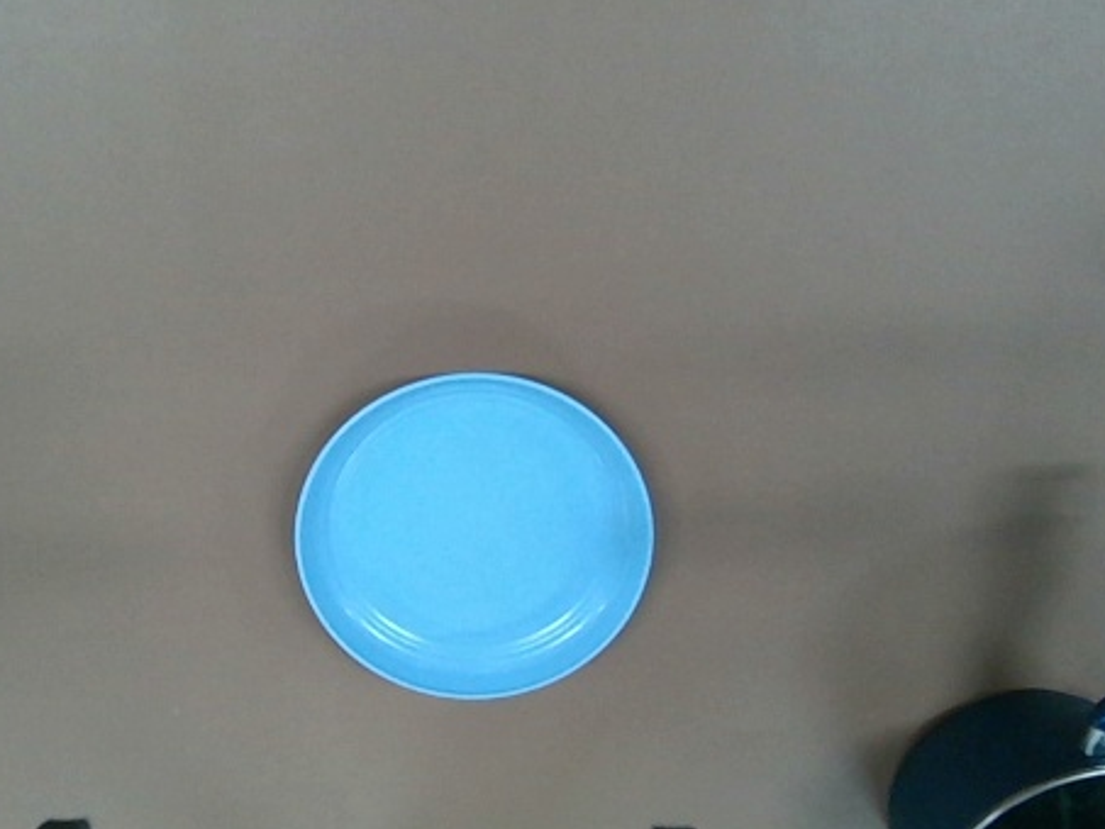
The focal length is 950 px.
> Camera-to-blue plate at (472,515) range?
53.4 cm, roughly.
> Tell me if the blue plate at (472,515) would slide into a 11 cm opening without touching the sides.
no
